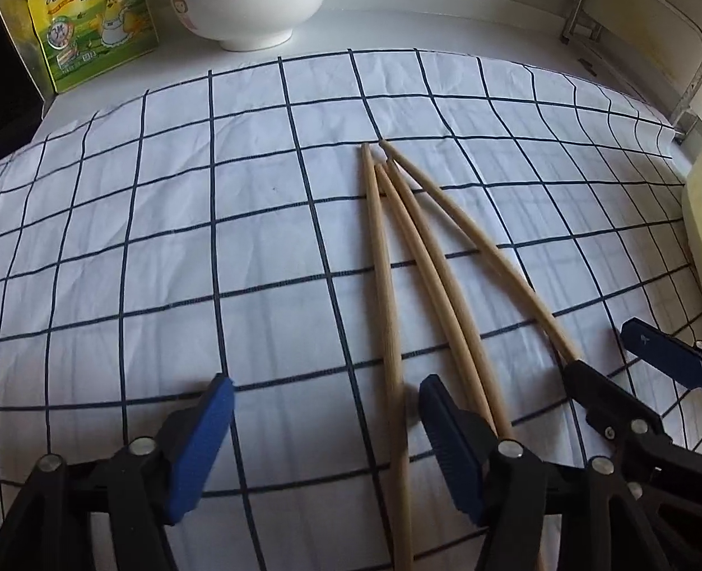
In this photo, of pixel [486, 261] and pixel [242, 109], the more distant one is pixel [242, 109].
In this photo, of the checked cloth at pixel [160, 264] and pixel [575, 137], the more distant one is pixel [575, 137].
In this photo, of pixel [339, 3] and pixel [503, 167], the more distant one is pixel [339, 3].
